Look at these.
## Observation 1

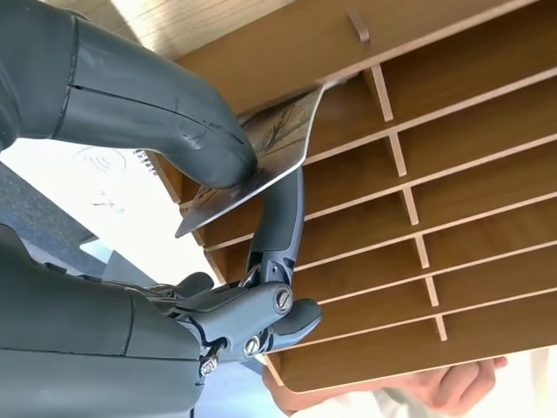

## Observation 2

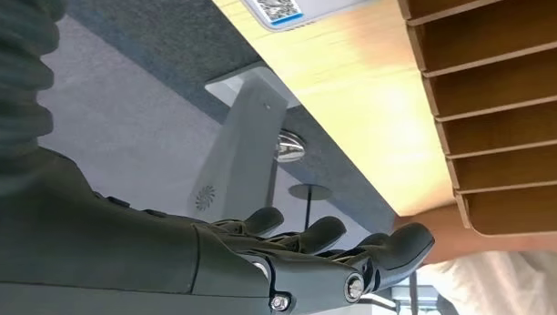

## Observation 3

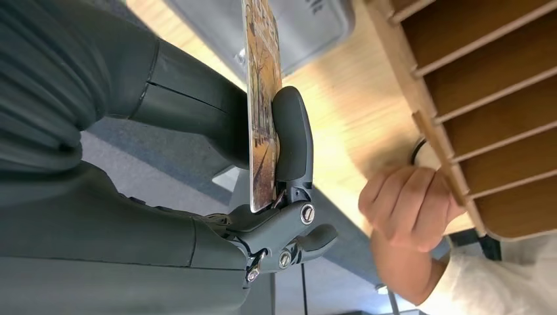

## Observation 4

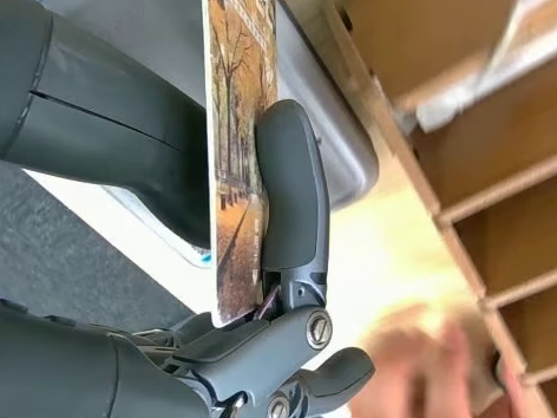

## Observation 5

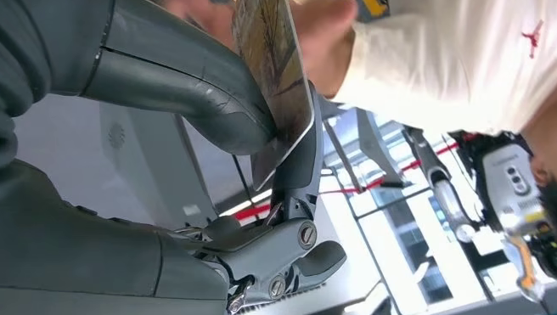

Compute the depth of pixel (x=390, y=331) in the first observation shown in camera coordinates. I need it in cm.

About 23.6 centimetres.

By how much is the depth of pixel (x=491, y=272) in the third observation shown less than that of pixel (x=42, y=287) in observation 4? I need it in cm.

82.4 centimetres.

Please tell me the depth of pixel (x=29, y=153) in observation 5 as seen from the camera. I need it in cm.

About 201.7 centimetres.

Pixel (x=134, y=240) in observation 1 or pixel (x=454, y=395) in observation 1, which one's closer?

Pixel (x=134, y=240) in observation 1.

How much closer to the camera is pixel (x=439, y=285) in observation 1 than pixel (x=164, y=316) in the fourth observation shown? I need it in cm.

120.5 centimetres.

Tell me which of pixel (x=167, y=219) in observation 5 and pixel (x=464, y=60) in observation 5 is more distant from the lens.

Pixel (x=167, y=219) in observation 5.

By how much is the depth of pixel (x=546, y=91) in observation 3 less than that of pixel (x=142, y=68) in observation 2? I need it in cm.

146.7 centimetres.

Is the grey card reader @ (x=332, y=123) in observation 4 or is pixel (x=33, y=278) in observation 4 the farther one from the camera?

Pixel (x=33, y=278) in observation 4.

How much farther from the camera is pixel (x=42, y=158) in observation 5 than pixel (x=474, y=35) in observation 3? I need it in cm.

199.9 centimetres.

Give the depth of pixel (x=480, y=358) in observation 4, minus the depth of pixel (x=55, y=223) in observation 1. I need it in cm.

-107.8 centimetres.

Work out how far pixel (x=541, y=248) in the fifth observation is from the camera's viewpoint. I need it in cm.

About 159.3 centimetres.

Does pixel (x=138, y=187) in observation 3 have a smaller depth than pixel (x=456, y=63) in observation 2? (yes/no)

No.

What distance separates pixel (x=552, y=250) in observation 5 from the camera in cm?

About 157.5 centimetres.

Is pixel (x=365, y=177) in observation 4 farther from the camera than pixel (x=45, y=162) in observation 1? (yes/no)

No.

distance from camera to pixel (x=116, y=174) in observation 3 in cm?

About 152.6 centimetres.

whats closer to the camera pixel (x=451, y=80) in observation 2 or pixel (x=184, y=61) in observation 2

Pixel (x=451, y=80) in observation 2.

